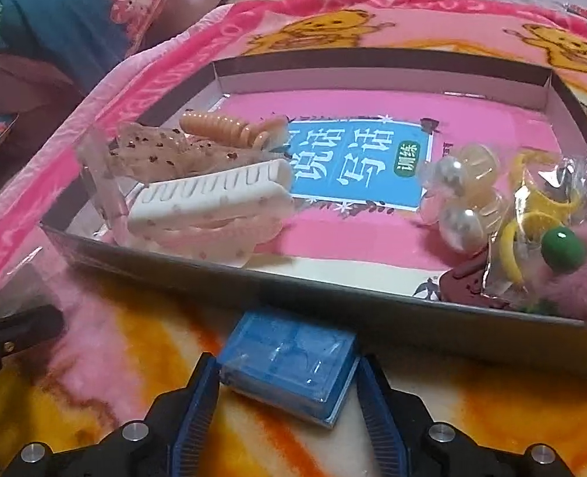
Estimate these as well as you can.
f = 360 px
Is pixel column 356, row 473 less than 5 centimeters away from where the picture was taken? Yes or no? no
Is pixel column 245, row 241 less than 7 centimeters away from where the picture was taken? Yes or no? no
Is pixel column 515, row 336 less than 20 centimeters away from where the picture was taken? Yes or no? yes
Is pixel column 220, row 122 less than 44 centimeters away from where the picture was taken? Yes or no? yes
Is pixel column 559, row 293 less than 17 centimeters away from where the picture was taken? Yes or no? yes
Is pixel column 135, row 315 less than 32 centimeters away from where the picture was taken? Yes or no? yes
